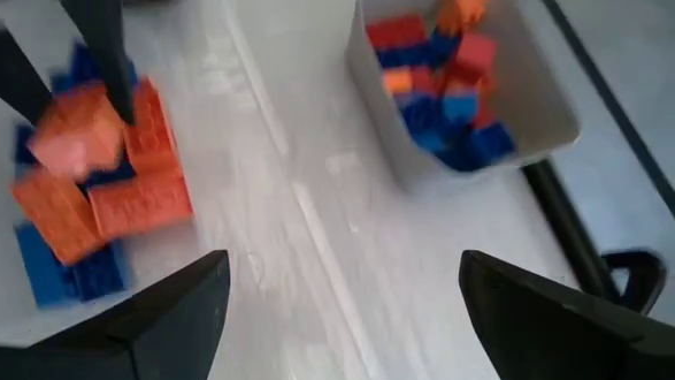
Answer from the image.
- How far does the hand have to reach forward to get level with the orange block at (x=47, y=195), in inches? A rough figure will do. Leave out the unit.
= 6
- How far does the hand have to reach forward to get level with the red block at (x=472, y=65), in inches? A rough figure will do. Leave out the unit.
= 10
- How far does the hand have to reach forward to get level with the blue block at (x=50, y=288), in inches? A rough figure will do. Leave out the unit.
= 5
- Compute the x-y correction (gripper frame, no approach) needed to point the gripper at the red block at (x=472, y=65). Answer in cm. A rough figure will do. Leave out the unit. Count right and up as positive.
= (+13, +6)
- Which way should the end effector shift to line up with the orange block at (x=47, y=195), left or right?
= left
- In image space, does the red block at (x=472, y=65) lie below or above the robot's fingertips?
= above
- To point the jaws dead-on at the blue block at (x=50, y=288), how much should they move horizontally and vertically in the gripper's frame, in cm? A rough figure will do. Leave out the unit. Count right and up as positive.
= (-19, -9)
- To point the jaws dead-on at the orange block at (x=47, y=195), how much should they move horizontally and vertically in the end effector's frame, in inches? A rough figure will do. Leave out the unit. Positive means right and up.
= (-7, -1)
